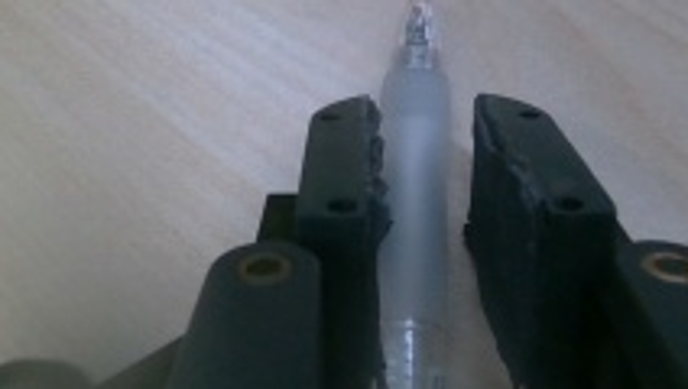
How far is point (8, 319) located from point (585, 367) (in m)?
0.09

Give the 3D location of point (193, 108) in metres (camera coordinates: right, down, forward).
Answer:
(-0.026, -0.015, 0.123)

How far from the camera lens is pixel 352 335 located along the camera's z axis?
78 millimetres

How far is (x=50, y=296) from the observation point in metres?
0.12

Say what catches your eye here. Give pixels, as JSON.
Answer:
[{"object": "clear pen", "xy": [417, 153]}]

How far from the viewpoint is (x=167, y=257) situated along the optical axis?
115 millimetres

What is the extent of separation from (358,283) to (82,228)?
0.200 ft

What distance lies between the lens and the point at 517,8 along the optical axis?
0.12 meters

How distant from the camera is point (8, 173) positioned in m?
0.12

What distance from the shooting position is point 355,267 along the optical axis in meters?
0.07

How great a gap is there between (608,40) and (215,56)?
70 millimetres

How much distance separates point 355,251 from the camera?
0.07 meters

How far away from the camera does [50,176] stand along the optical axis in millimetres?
121

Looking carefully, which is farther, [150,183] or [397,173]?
[150,183]

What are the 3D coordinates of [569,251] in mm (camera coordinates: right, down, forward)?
(23, 6, 72)

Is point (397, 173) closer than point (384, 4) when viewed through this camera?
Yes
